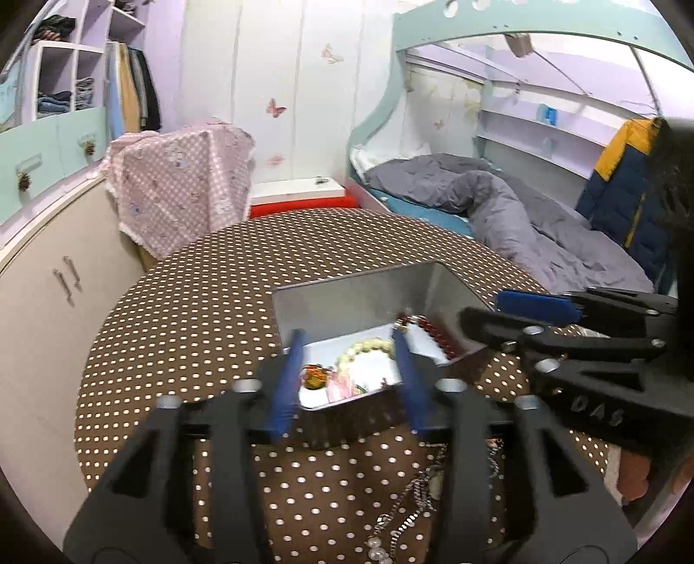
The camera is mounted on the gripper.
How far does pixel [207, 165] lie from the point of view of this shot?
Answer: ~32.8in
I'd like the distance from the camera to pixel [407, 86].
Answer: ~59.5in
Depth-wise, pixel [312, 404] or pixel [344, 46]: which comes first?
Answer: Pixel [312, 404]
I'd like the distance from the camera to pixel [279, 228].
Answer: ~15.7in
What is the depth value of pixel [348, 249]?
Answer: ~14.0in
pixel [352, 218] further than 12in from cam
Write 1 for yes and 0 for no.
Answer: 1
